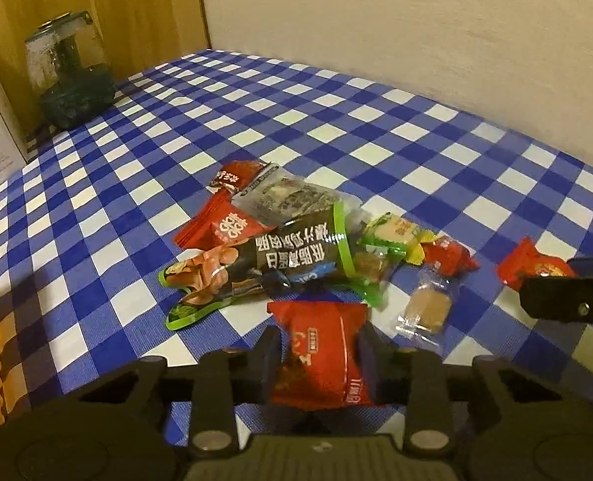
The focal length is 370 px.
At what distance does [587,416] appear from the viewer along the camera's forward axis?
0.170 feet

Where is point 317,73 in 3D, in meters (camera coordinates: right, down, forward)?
(0.025, -0.221, 0.455)

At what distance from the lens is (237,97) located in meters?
0.433

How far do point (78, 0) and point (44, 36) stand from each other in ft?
0.459

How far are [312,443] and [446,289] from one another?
153 mm

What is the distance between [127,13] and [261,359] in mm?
659

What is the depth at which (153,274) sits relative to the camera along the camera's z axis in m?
0.235

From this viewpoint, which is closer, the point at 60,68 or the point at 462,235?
the point at 462,235

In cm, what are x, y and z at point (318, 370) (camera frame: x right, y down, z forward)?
(0.8, 5.1, 13.9)

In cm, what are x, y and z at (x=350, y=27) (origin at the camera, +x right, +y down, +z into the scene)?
(6.3, -26.6, 40.3)

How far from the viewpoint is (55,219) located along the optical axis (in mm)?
303

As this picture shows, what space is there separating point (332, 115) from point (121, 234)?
0.236 metres

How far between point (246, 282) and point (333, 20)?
38.5 centimetres

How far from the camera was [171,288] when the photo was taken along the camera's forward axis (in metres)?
0.212

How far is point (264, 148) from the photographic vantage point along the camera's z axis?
333 mm

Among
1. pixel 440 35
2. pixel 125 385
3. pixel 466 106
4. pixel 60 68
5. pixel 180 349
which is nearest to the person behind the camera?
pixel 125 385

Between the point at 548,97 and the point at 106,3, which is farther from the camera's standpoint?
the point at 106,3

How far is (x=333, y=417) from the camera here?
154 mm

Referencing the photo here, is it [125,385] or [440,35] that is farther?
[440,35]

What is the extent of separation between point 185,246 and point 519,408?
0.657 feet

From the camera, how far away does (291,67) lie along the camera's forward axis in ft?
1.592

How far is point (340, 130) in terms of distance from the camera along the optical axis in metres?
0.342

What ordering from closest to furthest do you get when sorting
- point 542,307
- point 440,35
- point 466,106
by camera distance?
point 542,307, point 440,35, point 466,106
